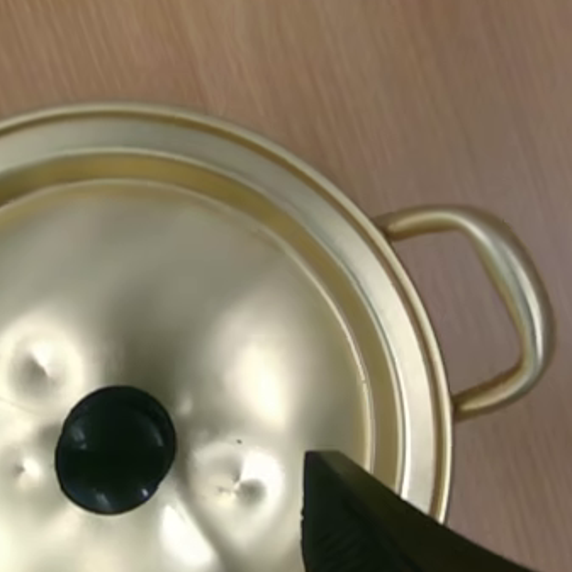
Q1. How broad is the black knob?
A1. 2.7 centimetres

